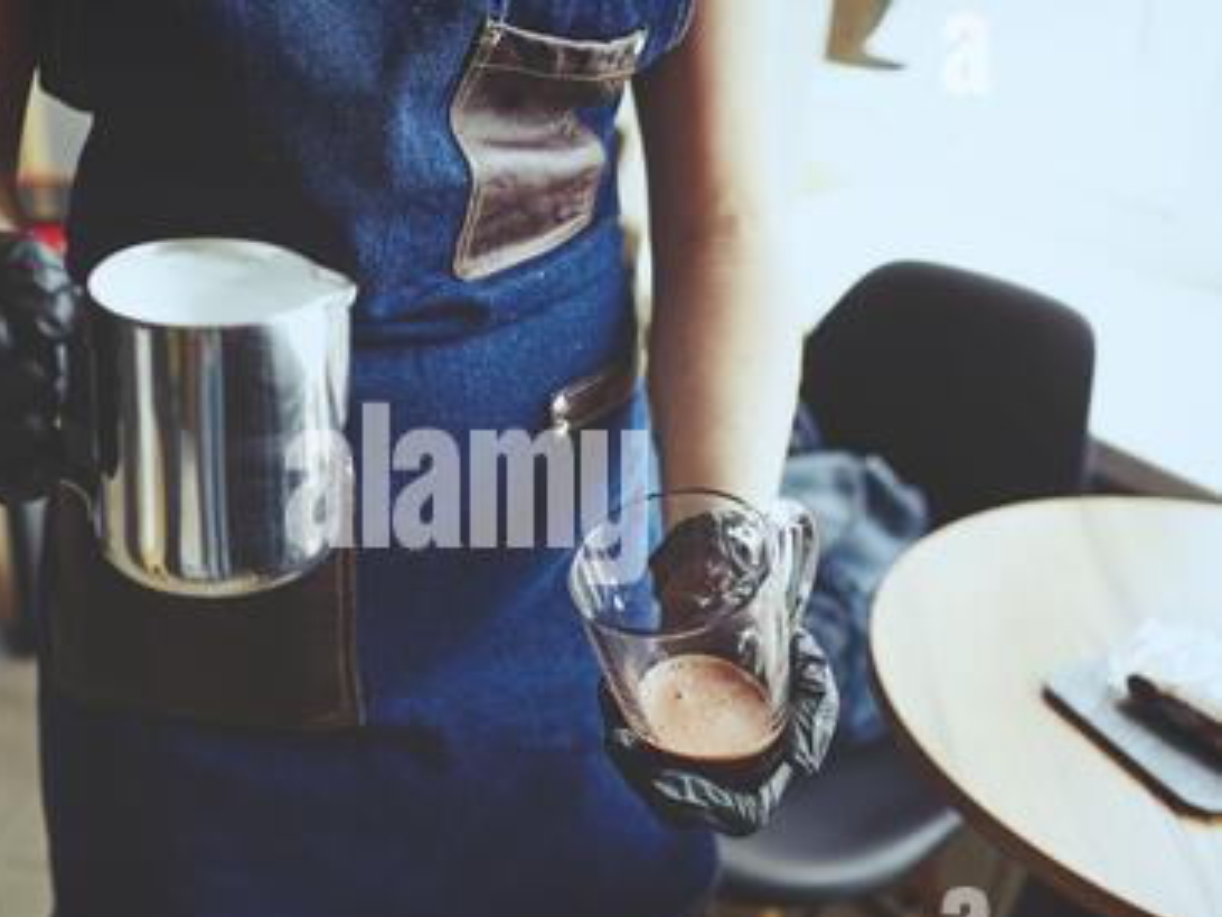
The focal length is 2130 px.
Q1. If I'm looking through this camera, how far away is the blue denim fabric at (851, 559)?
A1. About 1.307 meters

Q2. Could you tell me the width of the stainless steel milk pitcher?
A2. About 0.102 meters

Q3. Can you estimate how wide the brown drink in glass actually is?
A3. About 0.086 meters

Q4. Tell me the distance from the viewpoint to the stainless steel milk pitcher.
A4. About 0.767 meters

